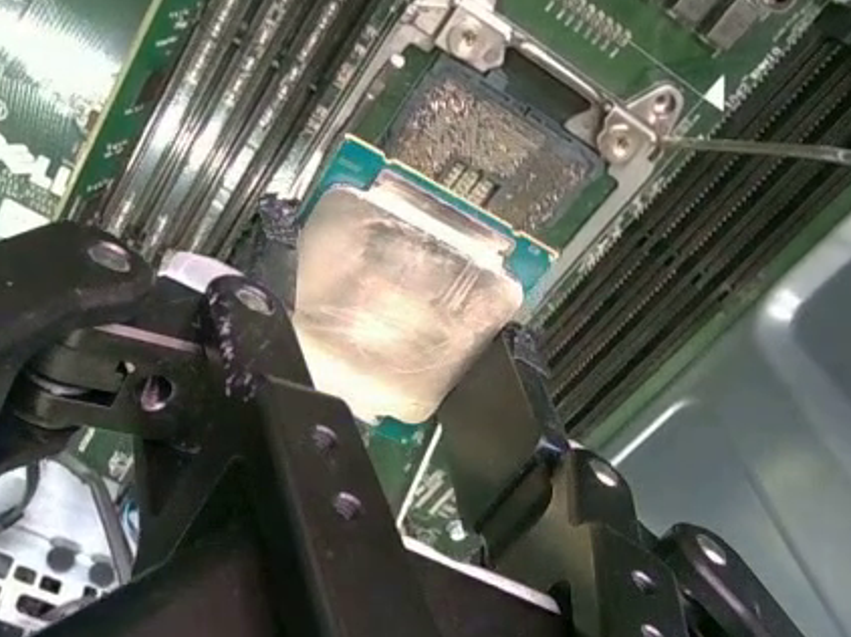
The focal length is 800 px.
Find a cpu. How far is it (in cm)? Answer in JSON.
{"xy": [402, 289], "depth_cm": 14.3}
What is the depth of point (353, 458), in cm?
8.6
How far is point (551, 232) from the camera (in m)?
0.212
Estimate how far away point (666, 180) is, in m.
0.205
